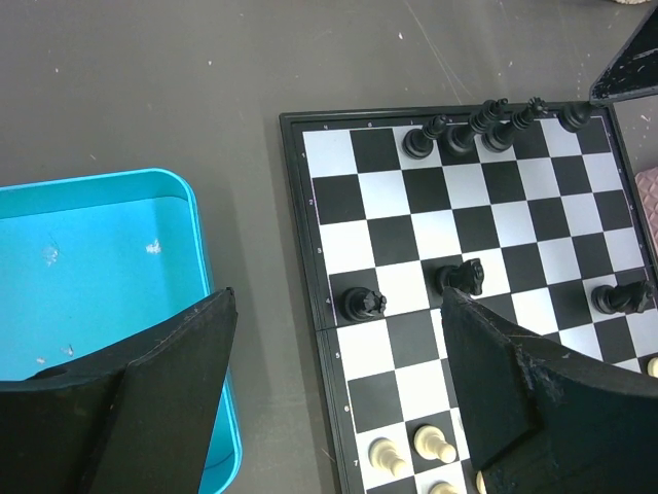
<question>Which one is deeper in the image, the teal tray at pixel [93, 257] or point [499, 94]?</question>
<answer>Point [499, 94] is deeper.</answer>
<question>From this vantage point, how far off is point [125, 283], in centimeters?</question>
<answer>Its depth is about 26.5 centimeters.</answer>
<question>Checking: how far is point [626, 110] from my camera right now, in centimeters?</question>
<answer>I'd say 40.7 centimeters.</answer>
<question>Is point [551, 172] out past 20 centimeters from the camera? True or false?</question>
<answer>true</answer>
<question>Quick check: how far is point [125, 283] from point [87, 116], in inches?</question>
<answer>About 4.8 inches apart.</answer>
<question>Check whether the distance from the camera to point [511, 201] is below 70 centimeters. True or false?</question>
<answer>true</answer>
